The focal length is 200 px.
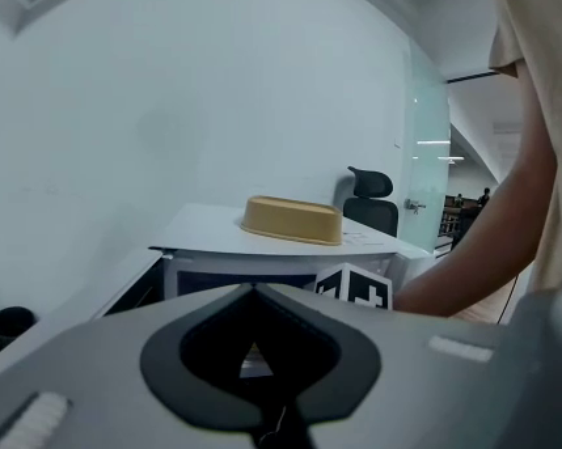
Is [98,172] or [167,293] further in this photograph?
[98,172]

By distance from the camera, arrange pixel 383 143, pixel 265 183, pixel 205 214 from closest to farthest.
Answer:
1. pixel 205 214
2. pixel 265 183
3. pixel 383 143

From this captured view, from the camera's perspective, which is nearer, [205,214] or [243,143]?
[205,214]

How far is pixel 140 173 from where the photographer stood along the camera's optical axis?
2.113ft

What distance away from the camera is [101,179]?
571 mm

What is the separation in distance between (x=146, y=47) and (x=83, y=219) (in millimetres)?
754

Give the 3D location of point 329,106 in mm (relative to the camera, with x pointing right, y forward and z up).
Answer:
(278, 948, 632)

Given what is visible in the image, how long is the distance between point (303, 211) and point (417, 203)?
4.777 ft

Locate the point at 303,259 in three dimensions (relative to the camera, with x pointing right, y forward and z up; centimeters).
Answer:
(2.8, 25.1, -4.5)

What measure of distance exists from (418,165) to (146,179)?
1.845 meters

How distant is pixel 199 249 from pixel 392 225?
1194 millimetres

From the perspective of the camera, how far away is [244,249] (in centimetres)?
23.4

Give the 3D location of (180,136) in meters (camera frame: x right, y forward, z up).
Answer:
(-0.404, 0.676, 0.346)

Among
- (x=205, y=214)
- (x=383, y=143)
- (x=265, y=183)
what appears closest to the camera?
(x=205, y=214)

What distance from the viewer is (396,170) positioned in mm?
1330

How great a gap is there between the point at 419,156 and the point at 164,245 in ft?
6.029

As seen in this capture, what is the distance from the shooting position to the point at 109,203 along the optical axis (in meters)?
0.614

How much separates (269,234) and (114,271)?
0.201 metres

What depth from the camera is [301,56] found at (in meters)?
0.799

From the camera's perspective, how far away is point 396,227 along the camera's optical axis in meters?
1.148

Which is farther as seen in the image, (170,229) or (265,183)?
(265,183)

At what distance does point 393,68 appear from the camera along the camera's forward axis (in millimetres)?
1114

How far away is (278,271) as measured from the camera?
24.6 cm
